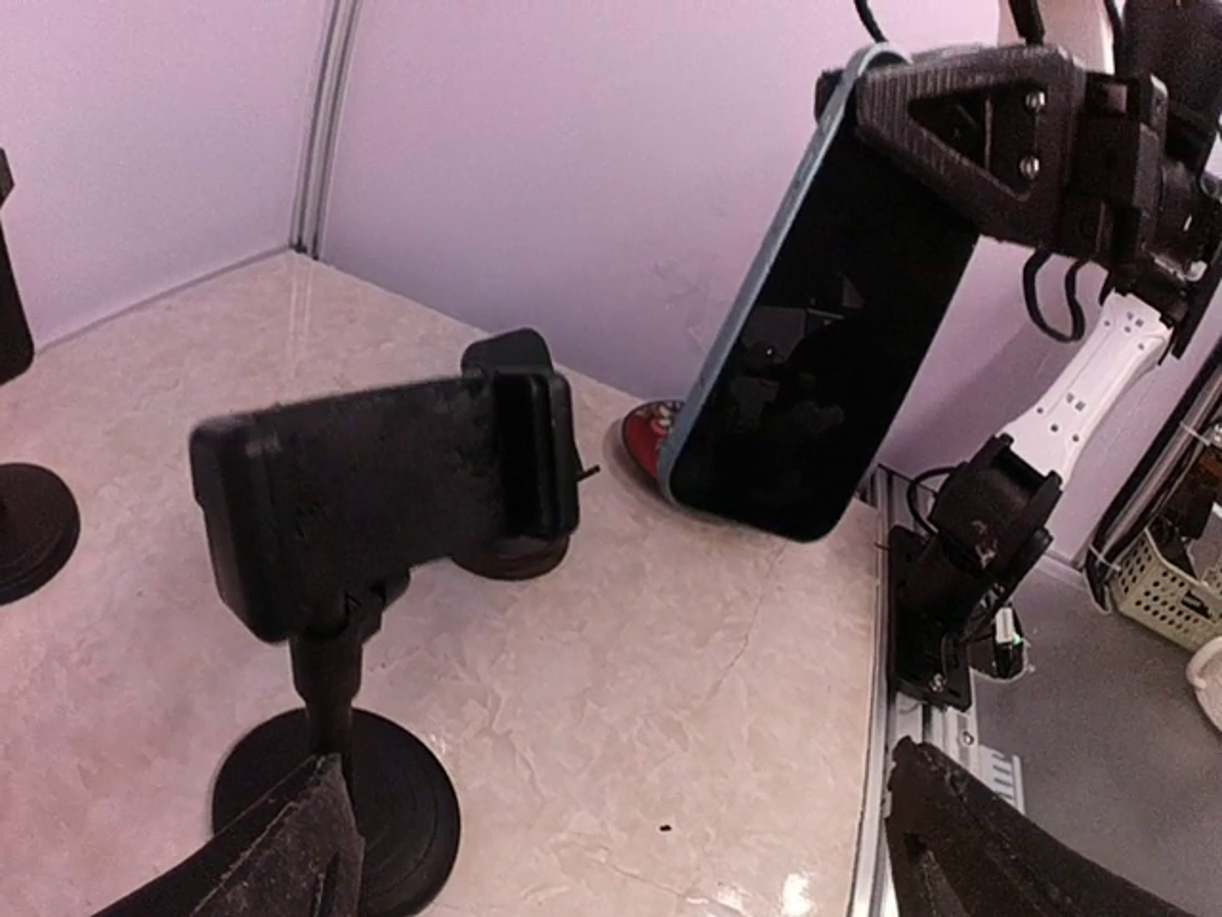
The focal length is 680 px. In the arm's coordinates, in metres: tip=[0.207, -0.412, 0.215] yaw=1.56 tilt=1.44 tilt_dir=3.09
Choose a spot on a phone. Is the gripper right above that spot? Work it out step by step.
Phone: at (850, 285)
Going straight down, the gripper lands: below the image
Error right in the image ~ 0.052 m
Error up in the image ~ 0.121 m
Image right, in the arm's axes = (cos(yaw), sin(yaw)) = (cos(1.56), sin(1.56)) = (0.011, 1.000)
Image up, in the arm's axes = (-sin(yaw), cos(yaw)) = (-1.000, 0.011)
Move = error right * image right + error up * image up = 0.052 * (0.011, 1.000) + 0.121 * (-1.000, 0.011) = (-0.120, 0.053) m
Goal = tip + move = (0.207, -0.412) + (-0.120, 0.053) = (0.087, -0.359) m
Length of the move = sqrt((-0.120)**2 + 0.053**2) = 0.131 m
Lined up (within 0.02 m)? 0.131 >= 0.02, so no
